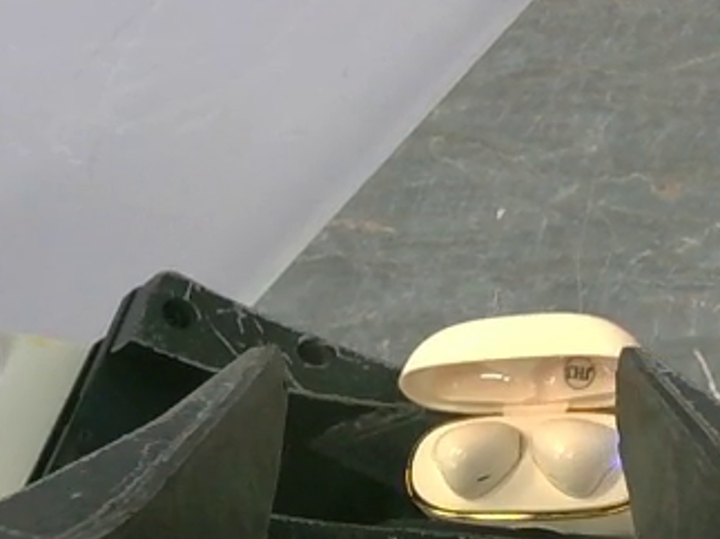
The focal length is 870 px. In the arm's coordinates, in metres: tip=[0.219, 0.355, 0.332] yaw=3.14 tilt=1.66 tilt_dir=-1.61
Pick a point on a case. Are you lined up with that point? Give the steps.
Case: pixel (527, 457)
Spot straight below the gripper: (523, 467)
Error right in the picture ≈ 0.000 m
Error up in the picture ≈ 0.003 m
Picture right, in the arm's axes = (cos(yaw), sin(yaw)) = (cos(3.14), sin(3.14)) = (-1.000, 0.002)
Picture up, in the arm's axes = (-sin(yaw), cos(yaw)) = (-0.002, -1.000)
Move = error right × picture right + error up × picture up = 0.000 × (-1.000, 0.002) + 0.003 × (-0.002, -1.000) = (0.000, -0.003) m
Target = tip + move = (0.219, 0.355) + (0.000, -0.003) = (0.219, 0.352) m
Distance to move = √(0.000² + (-0.003)²) = 0.003 m
Lined up (within 0.02 m)? 0.003 < 0.02, so yes
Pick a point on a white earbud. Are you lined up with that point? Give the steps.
White earbud: pixel (478, 453)
Spot straight below the gripper: (523, 467)
Error right in the picture ≈ -0.008 m
Error up in the picture ≈ 0.003 m
Picture right, in the arm's axes = (cos(yaw), sin(yaw)) = (cos(3.14), sin(3.14)) = (-1.000, 0.002)
Picture up, in the arm's axes = (-sin(yaw), cos(yaw)) = (-0.002, -1.000)
Move = error right × picture right + error up × picture up = -0.008 × (-1.000, 0.002) + 0.003 × (-0.002, -1.000) = (0.008, -0.003) m
Target = tip + move = (0.219, 0.355) + (0.008, -0.003) = (0.227, 0.352) m
Distance to move = √(0.008² + (-0.003)²) = 0.009 m
Lined up (within 0.02 m)? 0.009 < 0.02, so yes
